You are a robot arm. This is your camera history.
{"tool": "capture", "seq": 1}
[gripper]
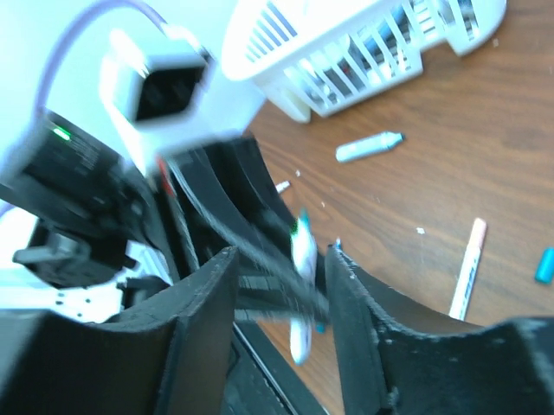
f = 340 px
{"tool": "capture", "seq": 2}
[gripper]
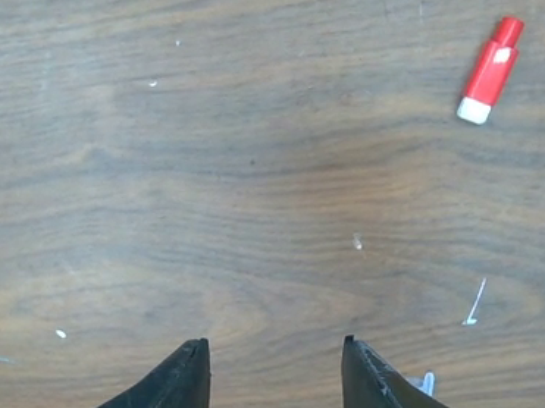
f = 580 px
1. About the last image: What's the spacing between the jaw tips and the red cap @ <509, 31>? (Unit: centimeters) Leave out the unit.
16.7
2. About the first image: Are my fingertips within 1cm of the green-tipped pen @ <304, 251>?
No.
